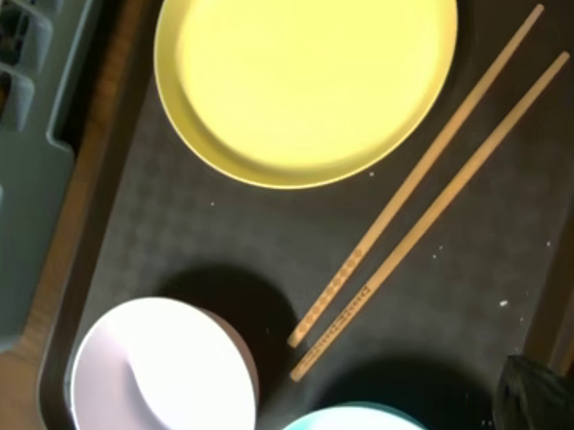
Q: What is the projected distance from the fingertips to the white bowl near [162, 387] along the approach direction? Reply in plain English.
A: Still 194 mm.
Q: How far across, left or right, is the yellow plate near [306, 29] from the jaws? Reply in plain English.
A: 43 mm right, approximately.
Q: Relative to the gripper, how far over to the left or right is the white bowl near [162, 387]? Reply in plain English.
A: That's 51 mm left.
Q: fingertips to the yellow plate, forward component along the tool axis only? Reply in plain English.
A: About 274 mm along the axis.
Q: up or down in the cam view to aim at the yellow plate
Reply in plain English.
A: It has to go up to point at the yellow plate.
